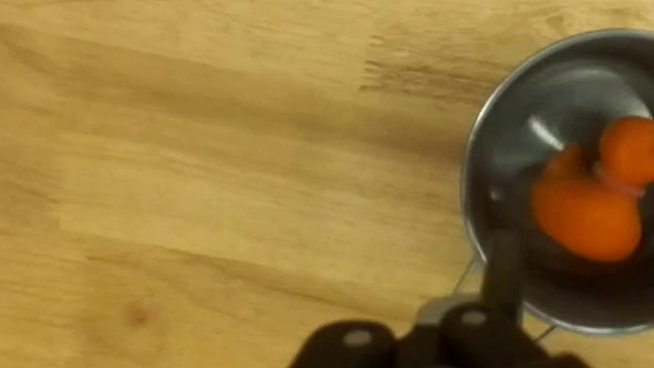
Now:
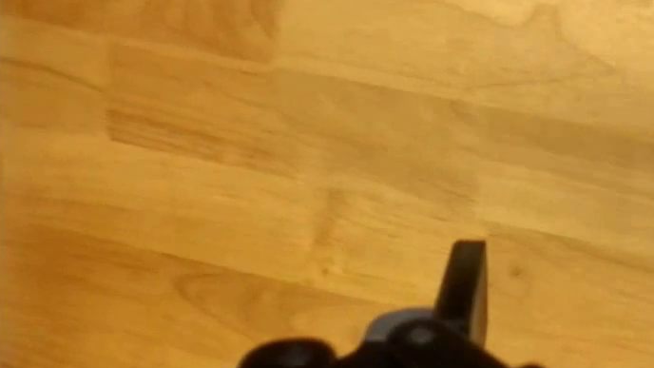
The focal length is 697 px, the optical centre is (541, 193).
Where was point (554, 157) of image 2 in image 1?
[191, 126]
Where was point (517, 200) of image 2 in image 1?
[132, 199]
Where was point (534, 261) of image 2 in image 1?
[169, 300]
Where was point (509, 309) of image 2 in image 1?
out of view
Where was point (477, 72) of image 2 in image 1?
out of view
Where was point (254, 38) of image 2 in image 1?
out of view
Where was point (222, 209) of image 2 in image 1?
out of view
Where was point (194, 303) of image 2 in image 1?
out of view
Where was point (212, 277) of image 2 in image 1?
out of view
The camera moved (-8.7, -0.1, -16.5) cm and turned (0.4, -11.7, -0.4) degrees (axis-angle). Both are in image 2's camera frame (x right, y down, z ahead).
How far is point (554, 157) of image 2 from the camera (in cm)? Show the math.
In image 1: (191, 126)
Lens distortion: small
Without the rotation = (191, 126) rotated by (-0.4, 11.7, 0.4) degrees = (355, 134)
Disparity in x = 355 − 554 = -199 px
Pixels from centre = 355 − 541 = -186 px
Depth = (focal length × move right − pixels from centre × move ahead) ÷ disparity = (697 × (-8.7) − (-186) × (-16.5)) ÷ (-199) = (-6063.9 − 3069) ÷ (-199) = -9132.9 ÷ (-199) = 45.9 cm
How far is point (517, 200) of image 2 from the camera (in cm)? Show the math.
In image 1: (132, 199)
Lens distortion: small
Without the rotation = (132, 199) rotated by (-0.4, 11.7, 0.4) degrees = (305, 201)
Disparity in x = 305 − 517 = -212 px
Pixels from centre = 305 − 541 = -236 px
Depth = (focal length × move right − pixels from centre × move ahead) ÷ disparity = (697 × (-8.7) − (-236) × (-16.5)) ÷ (-212) = (-6063.9 − 3894) ÷ (-212) = -9957.9 ÷ (-212) = 47.0 cm
